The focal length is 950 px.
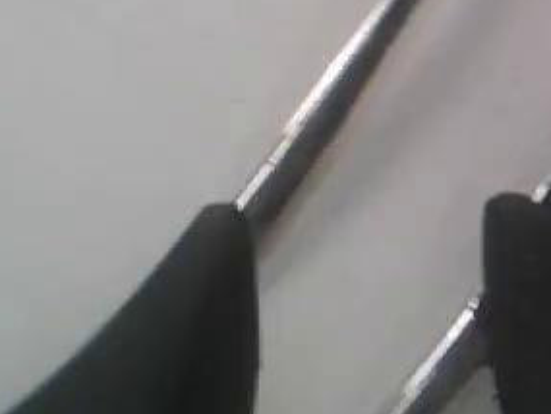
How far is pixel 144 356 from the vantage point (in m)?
0.095

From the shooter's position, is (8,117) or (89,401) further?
(8,117)

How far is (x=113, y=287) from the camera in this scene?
0.701 feet

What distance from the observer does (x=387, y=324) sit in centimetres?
20.3

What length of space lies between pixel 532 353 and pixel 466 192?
102 mm

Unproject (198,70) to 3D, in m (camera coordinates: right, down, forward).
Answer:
(-0.017, -0.029, 0.204)

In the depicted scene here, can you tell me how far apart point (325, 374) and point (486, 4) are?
8.4 cm

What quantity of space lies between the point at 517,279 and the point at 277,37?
0.340 ft

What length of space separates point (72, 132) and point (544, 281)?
0.128 metres

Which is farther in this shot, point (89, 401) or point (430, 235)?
point (430, 235)

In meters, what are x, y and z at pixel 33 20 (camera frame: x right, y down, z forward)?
(-0.053, -0.041, 0.209)

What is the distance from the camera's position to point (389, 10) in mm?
195

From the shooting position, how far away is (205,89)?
0.672ft

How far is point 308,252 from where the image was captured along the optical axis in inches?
8.08

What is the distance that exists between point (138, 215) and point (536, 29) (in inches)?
3.68

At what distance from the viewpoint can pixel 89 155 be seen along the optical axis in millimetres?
211

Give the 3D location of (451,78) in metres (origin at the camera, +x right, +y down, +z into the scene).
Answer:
(0.037, -0.026, 0.195)

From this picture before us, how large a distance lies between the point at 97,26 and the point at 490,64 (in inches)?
3.33

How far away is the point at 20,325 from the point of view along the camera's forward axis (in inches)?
8.59

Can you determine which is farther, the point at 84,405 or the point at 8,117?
the point at 8,117

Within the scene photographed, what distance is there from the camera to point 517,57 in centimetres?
19.1
